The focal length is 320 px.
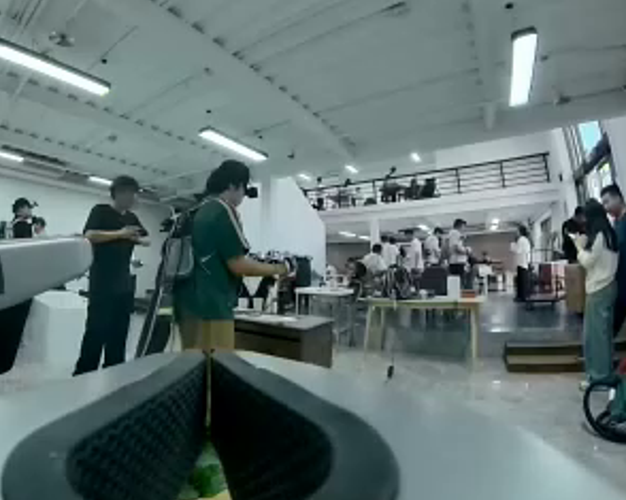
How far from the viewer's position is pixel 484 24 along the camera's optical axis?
2.061 meters

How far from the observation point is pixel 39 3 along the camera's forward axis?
4.121 ft

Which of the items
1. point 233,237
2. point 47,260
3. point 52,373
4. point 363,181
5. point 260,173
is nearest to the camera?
point 47,260

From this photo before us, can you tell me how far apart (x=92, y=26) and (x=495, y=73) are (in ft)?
11.720

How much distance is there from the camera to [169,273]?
1.518m

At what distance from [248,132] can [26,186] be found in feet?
12.610

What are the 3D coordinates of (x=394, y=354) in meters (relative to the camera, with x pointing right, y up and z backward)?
(1.049, -1.302, -4.200)

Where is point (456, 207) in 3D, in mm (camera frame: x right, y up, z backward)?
(2654, 707, -6010)

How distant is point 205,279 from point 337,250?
534.8cm

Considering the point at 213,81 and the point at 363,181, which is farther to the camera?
the point at 363,181

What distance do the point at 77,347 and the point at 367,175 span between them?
529.9 centimetres

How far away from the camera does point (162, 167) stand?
4.636m

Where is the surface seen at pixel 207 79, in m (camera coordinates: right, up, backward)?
(-0.933, 1.616, -2.647)

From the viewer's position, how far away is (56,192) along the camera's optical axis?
4.214 m

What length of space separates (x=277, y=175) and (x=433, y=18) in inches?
130.23

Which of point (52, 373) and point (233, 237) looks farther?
point (52, 373)

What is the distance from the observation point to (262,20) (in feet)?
6.467

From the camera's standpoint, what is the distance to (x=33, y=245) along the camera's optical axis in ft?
0.384

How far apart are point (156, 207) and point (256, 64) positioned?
319.0 cm

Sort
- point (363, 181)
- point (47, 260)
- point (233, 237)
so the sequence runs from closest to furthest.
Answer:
point (47, 260) → point (233, 237) → point (363, 181)

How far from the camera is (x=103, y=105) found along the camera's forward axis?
9.339 ft

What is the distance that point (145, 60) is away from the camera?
7.239 feet

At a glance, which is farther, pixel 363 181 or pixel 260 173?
pixel 363 181
